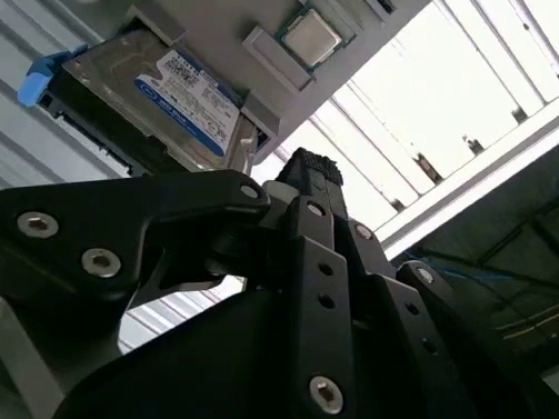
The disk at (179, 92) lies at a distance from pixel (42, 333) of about 19.9cm.
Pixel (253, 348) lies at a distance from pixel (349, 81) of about 28.7cm.
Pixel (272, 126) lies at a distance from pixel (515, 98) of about 19.0cm.
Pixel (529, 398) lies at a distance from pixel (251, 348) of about 5.9cm.
